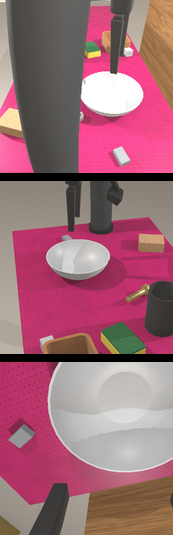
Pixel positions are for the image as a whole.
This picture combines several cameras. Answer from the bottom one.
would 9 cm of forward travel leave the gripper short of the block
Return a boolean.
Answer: true
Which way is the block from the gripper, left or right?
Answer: left
